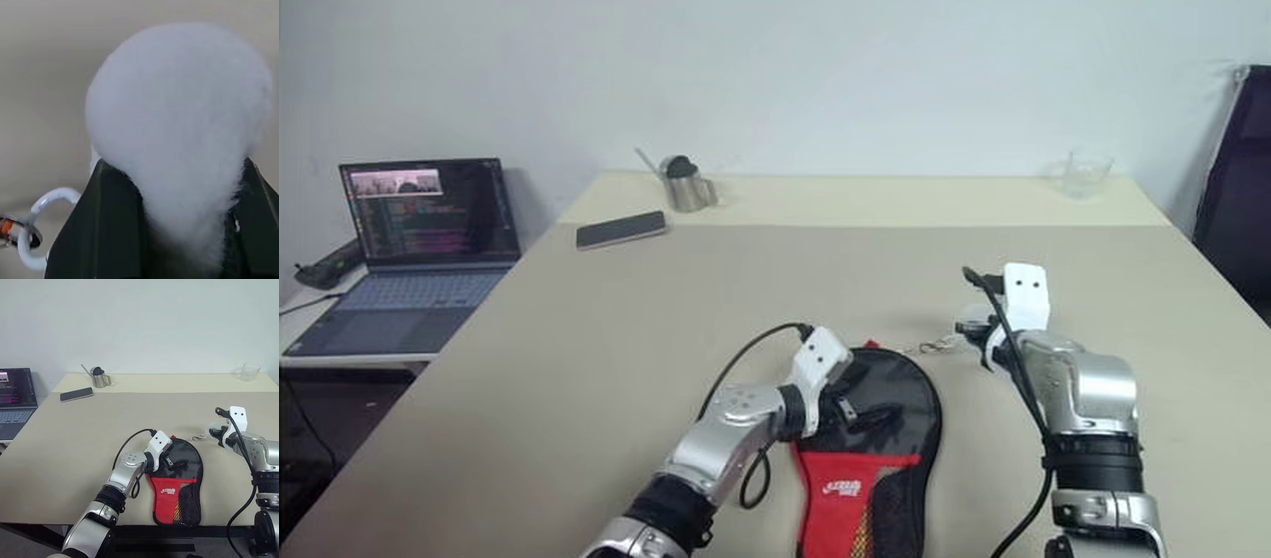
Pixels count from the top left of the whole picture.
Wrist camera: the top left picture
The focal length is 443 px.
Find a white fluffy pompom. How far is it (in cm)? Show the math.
Pixel: (180, 101)
Edges: (93, 152), (232, 197)
Span in the image = sqrt((232 - 93)^2 + (197 - 152)^2) = 146 px
Actual span ≈ 2.5 cm
Depth = focal length * actual span / span in the image = 443 * 2.5 / 146 = 7.6 cm
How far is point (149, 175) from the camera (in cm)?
6.9
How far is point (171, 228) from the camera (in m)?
0.068
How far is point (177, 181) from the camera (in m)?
0.068
